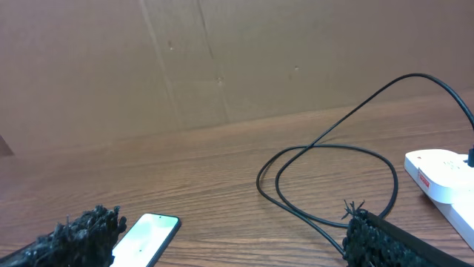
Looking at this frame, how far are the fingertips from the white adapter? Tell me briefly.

It's 29 centimeters.

